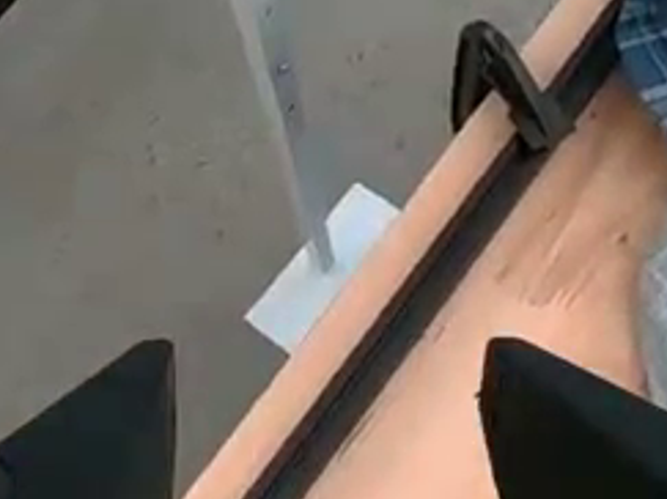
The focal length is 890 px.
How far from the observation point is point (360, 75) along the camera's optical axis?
4.512 ft

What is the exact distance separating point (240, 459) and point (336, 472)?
46mm

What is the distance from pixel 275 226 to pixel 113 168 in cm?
27.4

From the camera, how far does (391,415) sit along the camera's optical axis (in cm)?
43.0

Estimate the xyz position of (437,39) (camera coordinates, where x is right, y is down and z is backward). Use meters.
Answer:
(0.157, -0.325, -1.388)

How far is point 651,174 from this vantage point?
1.532ft

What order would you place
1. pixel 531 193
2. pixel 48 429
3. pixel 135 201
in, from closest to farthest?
1. pixel 48 429
2. pixel 531 193
3. pixel 135 201

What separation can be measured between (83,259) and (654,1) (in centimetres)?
100.4

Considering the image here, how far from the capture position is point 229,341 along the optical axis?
1.245 m

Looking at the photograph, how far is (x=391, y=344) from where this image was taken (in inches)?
17.20

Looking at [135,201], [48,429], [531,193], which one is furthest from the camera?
[135,201]

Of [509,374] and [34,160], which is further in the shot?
[34,160]

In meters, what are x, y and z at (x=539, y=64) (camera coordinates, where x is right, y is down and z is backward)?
(0.109, -0.099, -0.484)

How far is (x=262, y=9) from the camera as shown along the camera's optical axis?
2.152 ft

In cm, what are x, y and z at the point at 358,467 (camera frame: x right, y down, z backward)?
(1.0, 10.3, -42.3)

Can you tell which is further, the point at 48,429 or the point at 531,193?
the point at 531,193

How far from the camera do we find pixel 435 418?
1.407 ft

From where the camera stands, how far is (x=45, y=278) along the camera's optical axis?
129.1cm

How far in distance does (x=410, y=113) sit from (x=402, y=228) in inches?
35.97

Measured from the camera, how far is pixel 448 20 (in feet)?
4.590

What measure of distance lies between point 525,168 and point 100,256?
94.6 centimetres

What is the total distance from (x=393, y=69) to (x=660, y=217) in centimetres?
95.6
